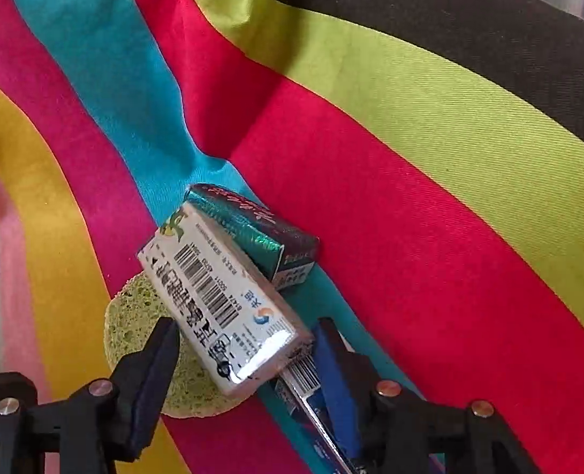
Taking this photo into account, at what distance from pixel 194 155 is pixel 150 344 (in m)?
0.134

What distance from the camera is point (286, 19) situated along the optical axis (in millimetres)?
146

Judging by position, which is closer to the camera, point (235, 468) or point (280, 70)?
point (235, 468)

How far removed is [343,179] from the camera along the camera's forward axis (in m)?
0.141

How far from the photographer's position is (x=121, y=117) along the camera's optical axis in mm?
161

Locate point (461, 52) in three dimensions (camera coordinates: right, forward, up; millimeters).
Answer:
(60, 88, 62)

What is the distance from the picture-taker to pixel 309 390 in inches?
4.28

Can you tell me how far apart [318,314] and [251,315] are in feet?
0.161

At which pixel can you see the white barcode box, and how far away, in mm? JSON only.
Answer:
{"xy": [219, 306], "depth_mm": 103}

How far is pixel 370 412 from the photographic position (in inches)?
2.80

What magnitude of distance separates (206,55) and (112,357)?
150mm

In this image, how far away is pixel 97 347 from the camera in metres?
0.128

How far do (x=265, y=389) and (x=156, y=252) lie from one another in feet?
0.241

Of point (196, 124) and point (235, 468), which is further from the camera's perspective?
point (196, 124)

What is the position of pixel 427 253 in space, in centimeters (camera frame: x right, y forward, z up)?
(4.9, 11.3, -0.6)

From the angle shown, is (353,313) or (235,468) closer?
(235,468)

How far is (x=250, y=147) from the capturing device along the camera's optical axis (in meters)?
0.186

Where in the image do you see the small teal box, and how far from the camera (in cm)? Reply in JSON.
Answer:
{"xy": [256, 226], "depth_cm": 13.0}

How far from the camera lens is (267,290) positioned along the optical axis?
0.106 metres
